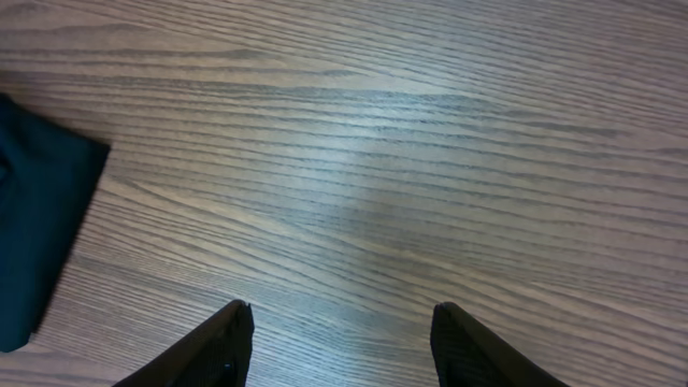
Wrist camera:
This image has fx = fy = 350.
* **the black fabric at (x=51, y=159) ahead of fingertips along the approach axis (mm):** 185
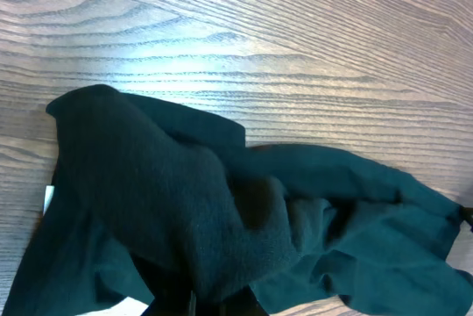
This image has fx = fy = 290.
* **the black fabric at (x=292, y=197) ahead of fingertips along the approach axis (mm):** 190
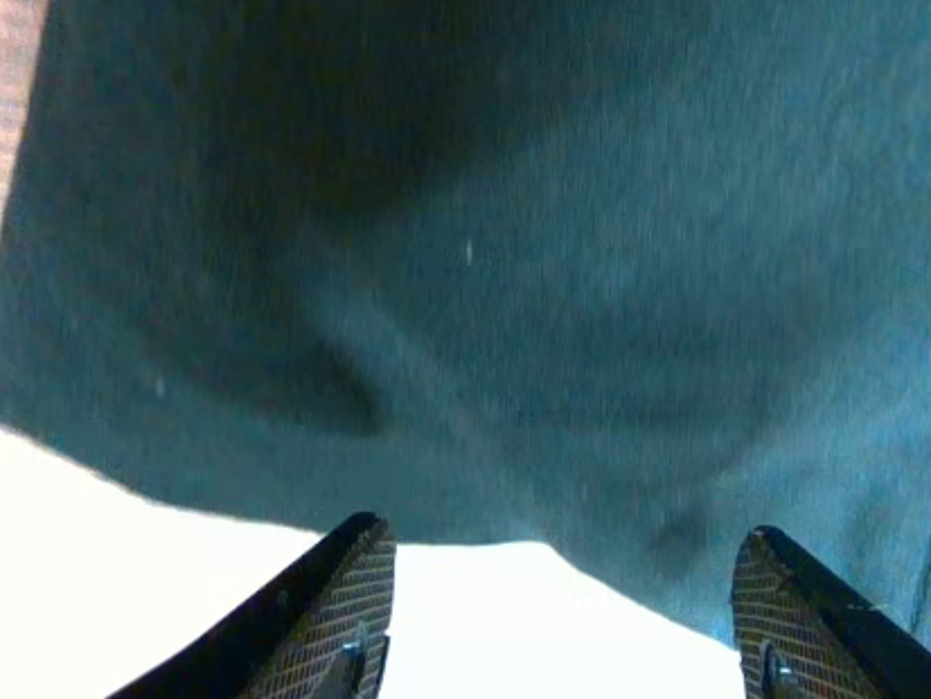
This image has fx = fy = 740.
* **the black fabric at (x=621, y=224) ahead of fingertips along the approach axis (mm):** 54
